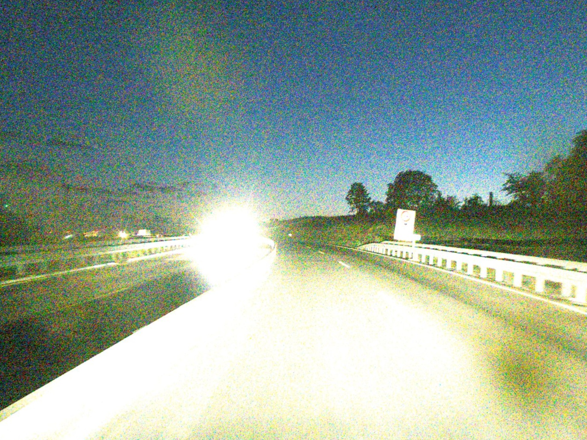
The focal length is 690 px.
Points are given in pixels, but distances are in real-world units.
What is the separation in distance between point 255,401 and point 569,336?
19.7 feet

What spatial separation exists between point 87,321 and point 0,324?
1.35 meters

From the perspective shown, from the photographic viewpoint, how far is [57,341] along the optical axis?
31.9 ft

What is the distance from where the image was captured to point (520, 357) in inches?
330

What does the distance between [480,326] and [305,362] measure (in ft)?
13.8

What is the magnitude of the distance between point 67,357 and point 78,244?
1899 centimetres

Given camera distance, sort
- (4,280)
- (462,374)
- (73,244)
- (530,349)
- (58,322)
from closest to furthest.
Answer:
1. (462,374)
2. (530,349)
3. (58,322)
4. (4,280)
5. (73,244)

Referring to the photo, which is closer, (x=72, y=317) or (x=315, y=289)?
(x=72, y=317)

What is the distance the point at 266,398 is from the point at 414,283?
1492 cm

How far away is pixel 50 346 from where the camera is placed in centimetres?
930

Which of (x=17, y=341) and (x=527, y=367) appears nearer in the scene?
(x=527, y=367)

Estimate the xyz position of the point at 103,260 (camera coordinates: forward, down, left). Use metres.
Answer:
(32.94, 1.82, 8.88)

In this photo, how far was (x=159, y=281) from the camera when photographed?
20.8 m

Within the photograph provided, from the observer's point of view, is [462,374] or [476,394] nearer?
[476,394]

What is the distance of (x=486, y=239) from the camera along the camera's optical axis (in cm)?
4927

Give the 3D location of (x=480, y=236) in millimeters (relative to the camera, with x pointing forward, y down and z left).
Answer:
(51734, 1222, -14311)

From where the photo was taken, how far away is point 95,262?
30551 mm

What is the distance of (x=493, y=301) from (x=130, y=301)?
8069mm

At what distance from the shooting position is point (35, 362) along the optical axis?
819 centimetres

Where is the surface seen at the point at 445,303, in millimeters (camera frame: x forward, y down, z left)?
(14922, 1743, -3339)

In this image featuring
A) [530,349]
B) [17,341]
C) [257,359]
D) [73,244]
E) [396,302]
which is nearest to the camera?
[257,359]

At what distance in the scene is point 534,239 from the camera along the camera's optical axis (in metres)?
43.3

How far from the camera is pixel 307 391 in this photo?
21.8ft
